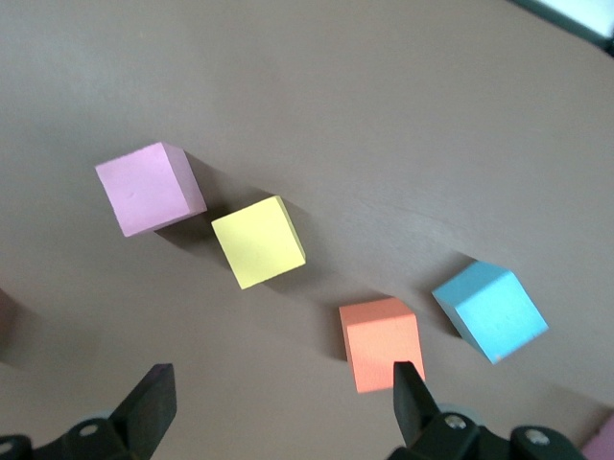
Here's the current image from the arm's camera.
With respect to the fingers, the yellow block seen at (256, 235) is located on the left.
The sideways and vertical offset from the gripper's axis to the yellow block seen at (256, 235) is 3.1 centimeters left and 4.0 centimeters up.
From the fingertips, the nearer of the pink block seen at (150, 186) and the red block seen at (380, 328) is the red block.
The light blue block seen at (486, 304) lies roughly 22.5 centimeters from the fingertips.
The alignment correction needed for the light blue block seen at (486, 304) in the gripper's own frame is 16.5 centimeters right and 2.1 centimeters down.
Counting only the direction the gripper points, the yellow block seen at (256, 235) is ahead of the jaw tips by 15.0 centimeters.
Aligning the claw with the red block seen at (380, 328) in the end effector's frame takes 7.2 centimeters right and 3.9 centimeters down.
